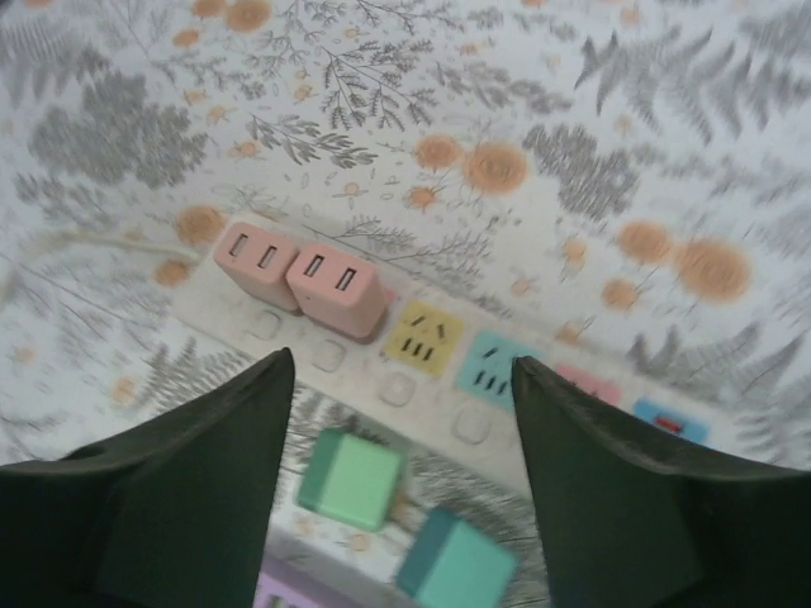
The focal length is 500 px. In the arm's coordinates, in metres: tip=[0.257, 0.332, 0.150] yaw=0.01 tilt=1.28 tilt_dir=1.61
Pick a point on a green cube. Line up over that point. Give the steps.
Green cube: pixel (349, 479)
Where the gripper would land: (429, 426)
Gap right in the picture ≈ -0.040 m
Gap up in the picture ≈ -0.025 m
Picture right, in the arm's axes = (cos(yaw), sin(yaw)) = (cos(0.01), sin(0.01)) = (1.000, 0.010)
Picture up, in the arm's axes = (-sin(yaw), cos(yaw)) = (-0.010, 1.000)
Move = gap right × picture right + gap up × picture up = -0.040 × (1.000, 0.010) + (-0.025) × (-0.010, 1.000) = (-0.040, -0.025) m
Goal = tip + move = (0.257, 0.332) + (-0.040, -0.025) = (0.217, 0.307) m
Distance to move = √((-0.040)² + (-0.025)²) = 0.047 m
Lined up before the move (within 0.02 m)? 0.047 ≥ 0.02, so no
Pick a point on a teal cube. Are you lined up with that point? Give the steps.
Teal cube: pixel (455, 563)
Where the gripper would land: (429, 426)
Gap right in the picture ≈ 0.010 m
Gap up in the picture ≈ -0.062 m
Picture right, in the arm's axes = (cos(yaw), sin(yaw)) = (cos(0.01), sin(0.01)) = (1.000, 0.010)
Picture up, in the arm's axes = (-sin(yaw), cos(yaw)) = (-0.010, 1.000)
Move = gap right × picture right + gap up × picture up = 0.010 × (1.000, 0.010) + (-0.062) × (-0.010, 1.000) = (0.011, -0.062) m
Goal = tip + move = (0.257, 0.332) + (0.011, -0.062) = (0.268, 0.270) m
Distance to move = √(0.011² + (-0.062)²) = 0.063 m
Lined up (within 0.02 m)? 0.063 ≥ 0.02, so no
